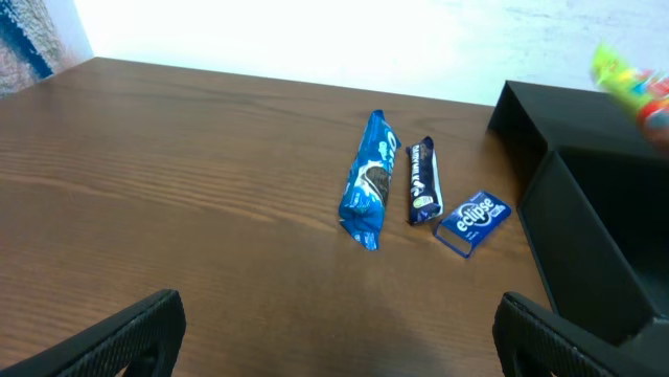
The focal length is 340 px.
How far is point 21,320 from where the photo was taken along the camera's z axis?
0.792 ft

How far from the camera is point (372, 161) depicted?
13.74 inches

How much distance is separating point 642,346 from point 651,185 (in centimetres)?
20.4

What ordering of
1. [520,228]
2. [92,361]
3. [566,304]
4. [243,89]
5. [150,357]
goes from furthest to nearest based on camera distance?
[243,89]
[520,228]
[566,304]
[150,357]
[92,361]

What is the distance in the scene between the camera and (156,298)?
0.084 metres

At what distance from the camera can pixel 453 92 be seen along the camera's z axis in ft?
2.013

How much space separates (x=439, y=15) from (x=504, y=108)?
7.64 inches

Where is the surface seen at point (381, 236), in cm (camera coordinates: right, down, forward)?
(4.2, 4.5, 32.8)

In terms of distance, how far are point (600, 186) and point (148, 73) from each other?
0.676 m

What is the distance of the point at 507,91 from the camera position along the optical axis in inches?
18.09

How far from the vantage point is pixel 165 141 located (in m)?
0.429

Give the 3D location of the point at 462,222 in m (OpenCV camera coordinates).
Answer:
(0.117, 0.031, 0.318)

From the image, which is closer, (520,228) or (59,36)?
(520,228)

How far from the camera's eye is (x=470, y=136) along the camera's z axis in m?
0.495

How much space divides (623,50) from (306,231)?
599mm

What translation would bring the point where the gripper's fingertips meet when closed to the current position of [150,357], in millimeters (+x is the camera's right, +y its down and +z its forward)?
(-45, 8, -13)

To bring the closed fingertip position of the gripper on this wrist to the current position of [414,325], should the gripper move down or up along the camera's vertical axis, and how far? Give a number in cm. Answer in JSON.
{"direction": "down", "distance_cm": 7.0}

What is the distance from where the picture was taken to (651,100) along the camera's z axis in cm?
22.7

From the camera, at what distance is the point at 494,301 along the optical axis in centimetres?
28.1

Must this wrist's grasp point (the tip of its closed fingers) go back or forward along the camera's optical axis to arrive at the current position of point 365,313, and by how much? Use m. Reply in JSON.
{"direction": "forward", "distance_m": 0.169}

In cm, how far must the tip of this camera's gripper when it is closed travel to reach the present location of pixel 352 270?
20.3

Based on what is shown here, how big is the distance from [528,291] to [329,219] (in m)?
0.188

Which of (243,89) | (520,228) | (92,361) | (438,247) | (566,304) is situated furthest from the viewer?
(243,89)

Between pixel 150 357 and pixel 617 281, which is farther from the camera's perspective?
pixel 617 281

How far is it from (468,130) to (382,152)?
0.213 m

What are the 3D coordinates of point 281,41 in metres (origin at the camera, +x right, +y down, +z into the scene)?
(-0.098, -0.261, 0.598)

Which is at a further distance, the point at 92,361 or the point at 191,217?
the point at 191,217
